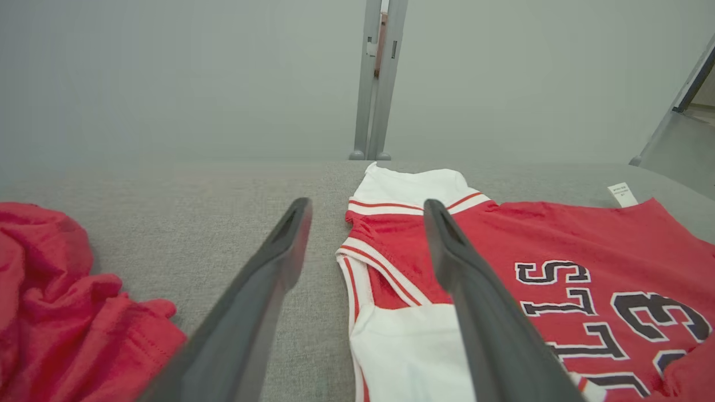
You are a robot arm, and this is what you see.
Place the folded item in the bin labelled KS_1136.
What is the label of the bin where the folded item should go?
KS_1136

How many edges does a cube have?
Twelve edges

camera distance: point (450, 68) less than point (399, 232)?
Nope

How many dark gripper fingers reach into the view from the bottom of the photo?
Two gripper fingers reach into the view.

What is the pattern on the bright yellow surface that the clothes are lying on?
The surface is not yellow but grey, and it looks plain with a fine speckled texture.

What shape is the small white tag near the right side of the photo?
The small white tag is roughly rectangular.

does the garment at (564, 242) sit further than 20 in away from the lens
Nope

